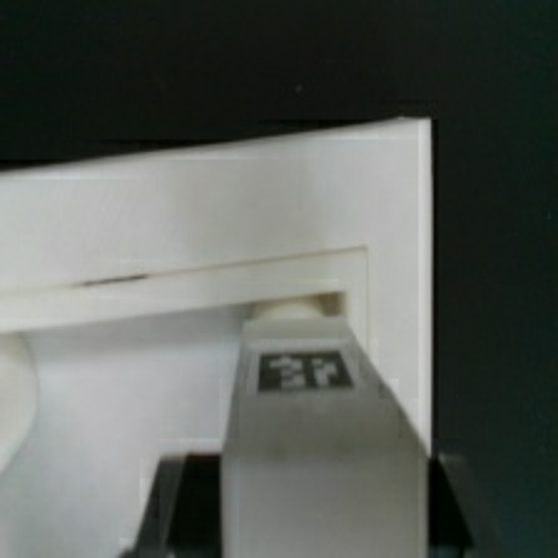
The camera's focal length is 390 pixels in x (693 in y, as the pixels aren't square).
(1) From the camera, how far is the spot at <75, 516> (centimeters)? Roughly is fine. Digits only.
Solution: 16
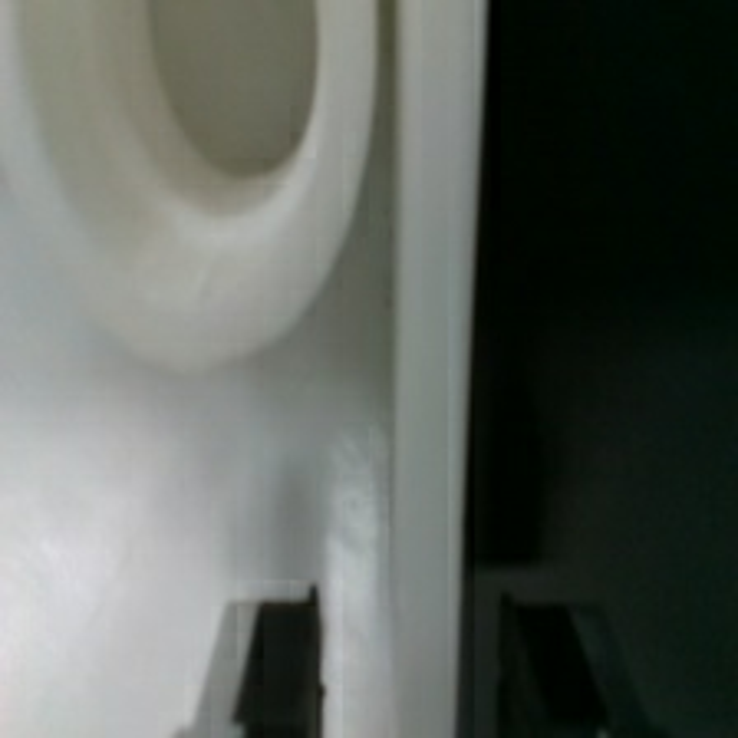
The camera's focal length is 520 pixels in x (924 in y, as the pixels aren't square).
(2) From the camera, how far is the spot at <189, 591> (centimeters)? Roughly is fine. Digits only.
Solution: 9
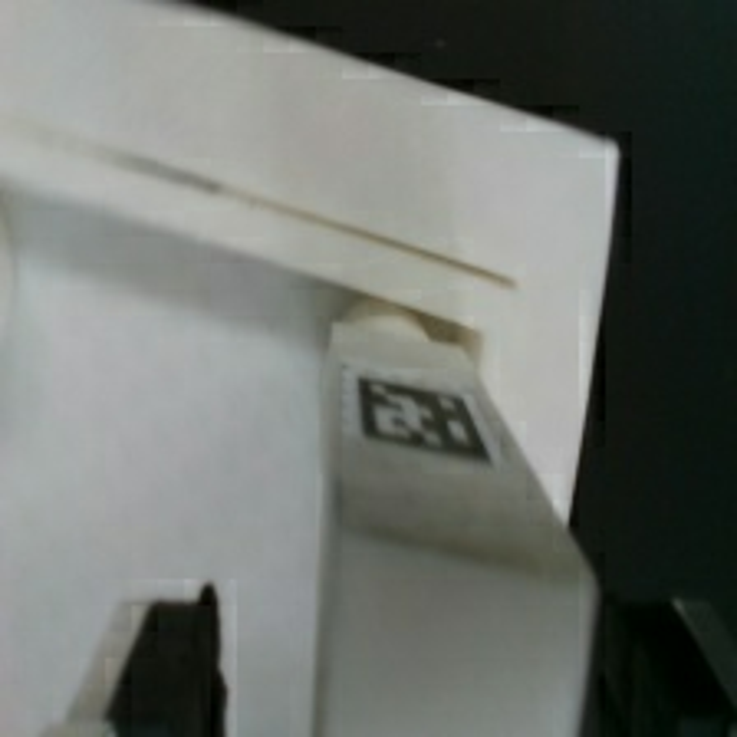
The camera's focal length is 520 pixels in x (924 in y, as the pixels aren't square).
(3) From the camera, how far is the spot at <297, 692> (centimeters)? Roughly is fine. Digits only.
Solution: 16
